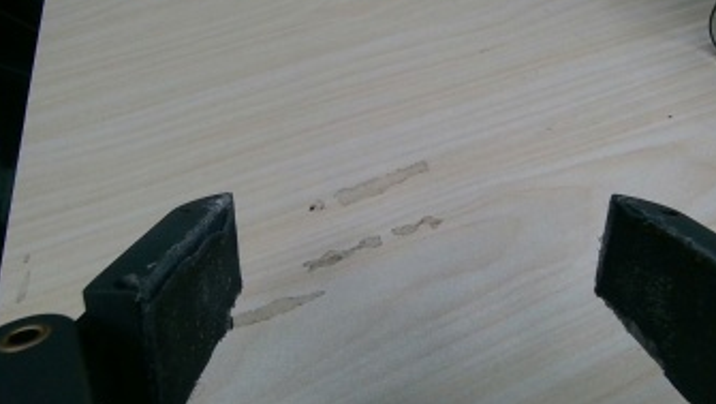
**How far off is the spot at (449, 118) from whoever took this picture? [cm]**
20 centimeters

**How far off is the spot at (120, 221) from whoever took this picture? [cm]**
19 centimeters

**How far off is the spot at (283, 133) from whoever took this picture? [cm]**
21 centimeters

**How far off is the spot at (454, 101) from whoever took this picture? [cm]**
21 centimeters

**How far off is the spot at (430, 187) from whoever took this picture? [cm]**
18 centimeters

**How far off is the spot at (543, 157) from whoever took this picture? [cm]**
18 centimeters

